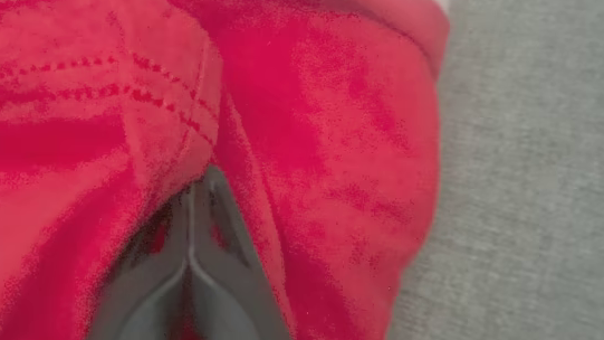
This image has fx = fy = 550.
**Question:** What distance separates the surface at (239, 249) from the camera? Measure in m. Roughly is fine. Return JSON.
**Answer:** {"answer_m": 0.08}

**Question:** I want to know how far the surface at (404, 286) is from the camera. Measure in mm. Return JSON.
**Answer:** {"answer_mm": 115}

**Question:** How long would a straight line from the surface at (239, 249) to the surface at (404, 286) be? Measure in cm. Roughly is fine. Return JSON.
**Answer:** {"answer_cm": 5}

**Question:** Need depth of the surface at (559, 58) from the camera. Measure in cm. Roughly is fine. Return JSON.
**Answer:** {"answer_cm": 13}

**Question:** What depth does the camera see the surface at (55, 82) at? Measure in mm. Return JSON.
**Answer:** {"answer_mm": 85}

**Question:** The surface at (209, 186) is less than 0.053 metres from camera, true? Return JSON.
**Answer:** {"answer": false}

